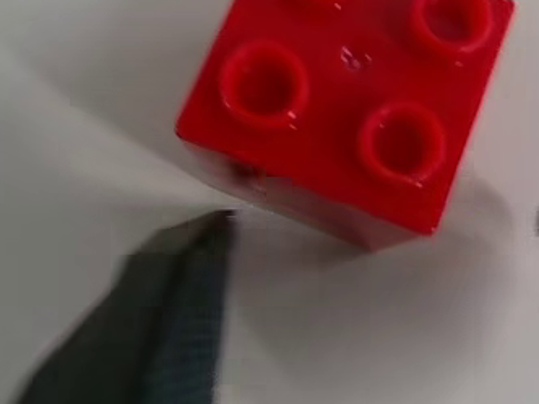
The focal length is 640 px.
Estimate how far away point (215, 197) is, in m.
0.108
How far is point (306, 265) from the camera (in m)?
0.104
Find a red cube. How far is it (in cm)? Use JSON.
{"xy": [332, 107], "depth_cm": 8.4}
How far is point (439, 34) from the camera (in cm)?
8.8
